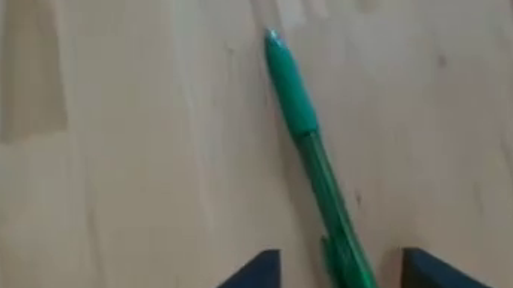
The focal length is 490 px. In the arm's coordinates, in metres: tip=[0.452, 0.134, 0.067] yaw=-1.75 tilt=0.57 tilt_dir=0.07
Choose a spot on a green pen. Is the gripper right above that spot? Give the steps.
Green pen: at (346, 261)
Where the gripper would land: (359, 271)
Error right in the image ≈ -0.005 m
Error up in the image ≈ 0.003 m
Image right, in the arm's axes = (cos(yaw), sin(yaw)) = (cos(-1.75), sin(-1.75)) = (-0.178, -0.984)
Image up, in the arm's axes = (-sin(yaw), cos(yaw)) = (0.984, -0.178)
Move = error right × image right + error up × image up = -0.005 × (-0.178, -0.984) + 0.003 × (0.984, -0.178) = (0.004, 0.004) m
Target = tip + move = (0.452, 0.134) + (0.004, 0.004) = (0.456, 0.138) m
Length of the move = √(0.004² + 0.004²) = 0.006 m
Lined up (within 0.02 m)? 0.006 < 0.02, so yes
